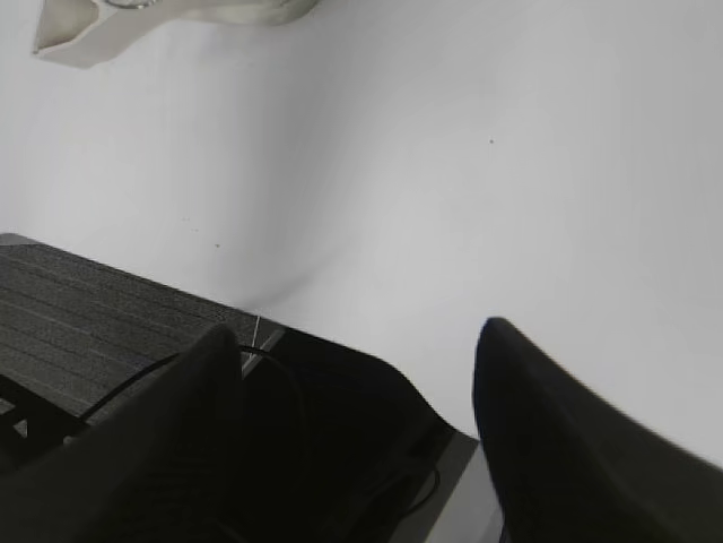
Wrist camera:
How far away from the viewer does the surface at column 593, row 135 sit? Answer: 23.7 cm
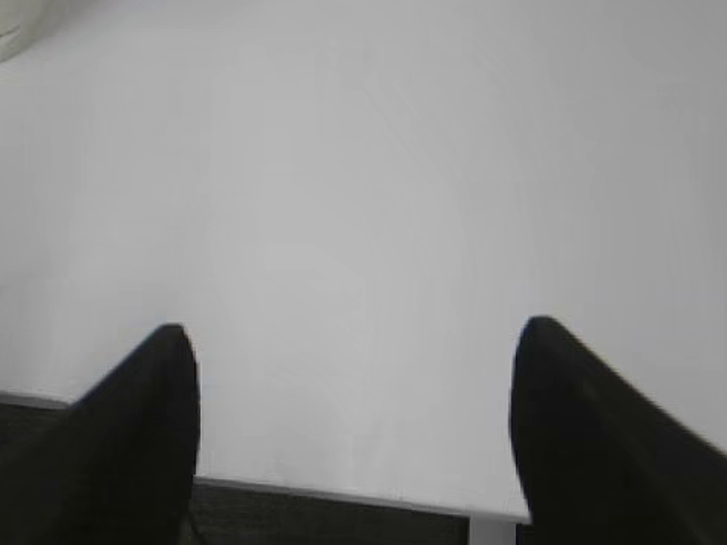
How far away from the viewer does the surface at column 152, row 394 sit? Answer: 9.6 cm
